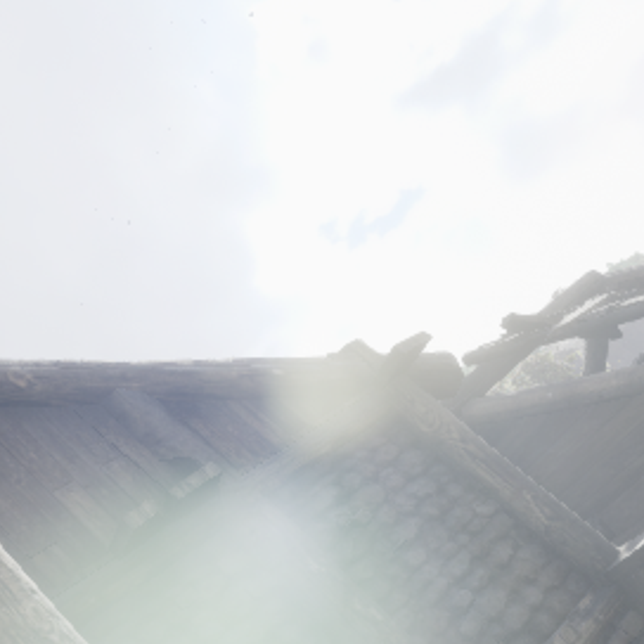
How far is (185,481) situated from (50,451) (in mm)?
1258

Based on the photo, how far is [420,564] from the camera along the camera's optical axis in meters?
6.46

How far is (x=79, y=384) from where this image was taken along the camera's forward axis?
6.58 meters

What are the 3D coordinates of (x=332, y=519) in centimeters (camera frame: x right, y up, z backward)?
(9, -181, -656)

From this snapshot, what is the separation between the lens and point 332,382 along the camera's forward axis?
7.67m

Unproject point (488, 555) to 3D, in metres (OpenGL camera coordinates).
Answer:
(1.55, -2.21, -6.81)

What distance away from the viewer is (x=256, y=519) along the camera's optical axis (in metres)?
6.12

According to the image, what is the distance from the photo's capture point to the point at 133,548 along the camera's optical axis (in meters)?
5.56

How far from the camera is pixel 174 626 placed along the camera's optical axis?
17.7 ft

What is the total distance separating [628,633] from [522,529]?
1317 mm

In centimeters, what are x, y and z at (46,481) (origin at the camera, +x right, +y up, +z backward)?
(-224, -133, -594)

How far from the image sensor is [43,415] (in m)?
6.40

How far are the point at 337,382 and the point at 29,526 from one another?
3.34 metres

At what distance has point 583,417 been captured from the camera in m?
10.5

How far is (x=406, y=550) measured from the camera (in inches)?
257

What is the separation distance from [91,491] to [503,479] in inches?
154

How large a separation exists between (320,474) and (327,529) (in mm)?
594

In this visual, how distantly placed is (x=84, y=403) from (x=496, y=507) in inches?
157
